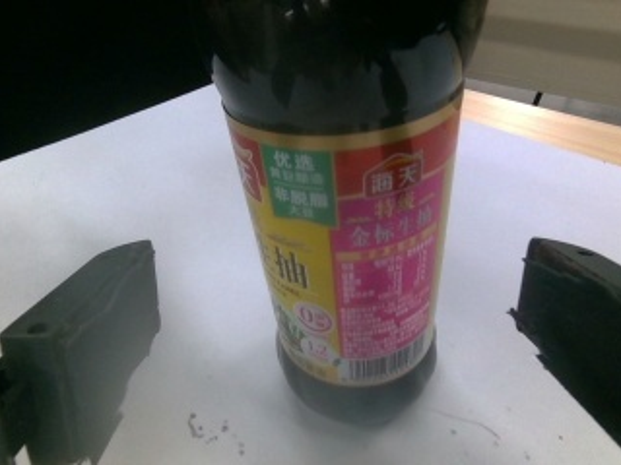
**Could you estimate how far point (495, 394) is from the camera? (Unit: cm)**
17.5 centimetres.

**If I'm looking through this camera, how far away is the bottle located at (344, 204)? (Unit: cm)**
9.7 centimetres.

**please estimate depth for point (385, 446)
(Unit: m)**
0.163 metres.

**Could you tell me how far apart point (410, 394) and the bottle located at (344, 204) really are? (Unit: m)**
0.097 metres.

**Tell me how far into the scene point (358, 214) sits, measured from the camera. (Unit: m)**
0.099 metres.

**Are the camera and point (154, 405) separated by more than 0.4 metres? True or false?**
False.

